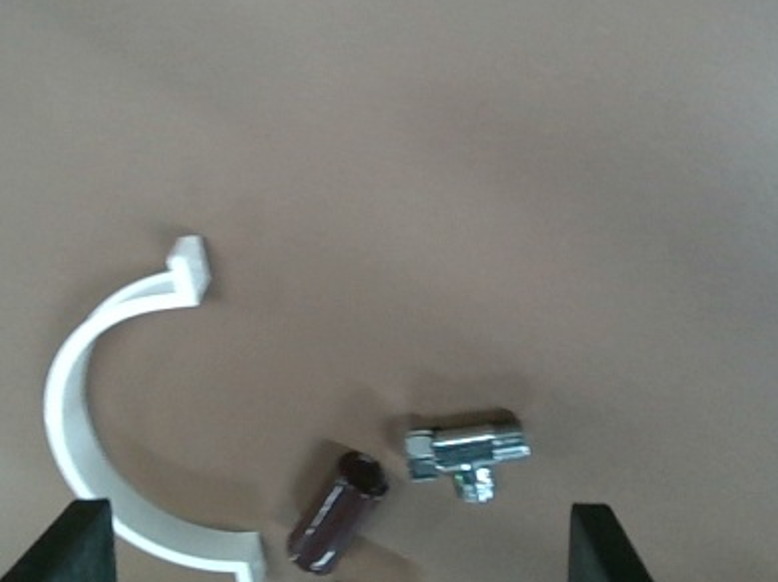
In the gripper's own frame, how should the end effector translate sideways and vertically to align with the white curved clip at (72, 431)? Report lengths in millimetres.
152 mm left, 49 mm down
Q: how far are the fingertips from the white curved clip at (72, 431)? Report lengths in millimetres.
about 276 mm
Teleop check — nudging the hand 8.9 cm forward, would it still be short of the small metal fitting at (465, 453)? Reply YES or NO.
YES
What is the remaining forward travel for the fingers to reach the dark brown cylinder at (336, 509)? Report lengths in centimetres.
about 21.4 cm
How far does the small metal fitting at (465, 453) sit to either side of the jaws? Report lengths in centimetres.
4.7 cm right
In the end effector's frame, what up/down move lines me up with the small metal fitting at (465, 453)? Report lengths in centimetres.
5.2 cm down
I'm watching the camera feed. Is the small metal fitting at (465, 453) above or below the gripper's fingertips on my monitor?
above
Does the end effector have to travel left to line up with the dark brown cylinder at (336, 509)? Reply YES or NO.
YES
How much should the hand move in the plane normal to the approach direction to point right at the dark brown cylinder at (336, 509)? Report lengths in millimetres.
17 mm left, 84 mm down
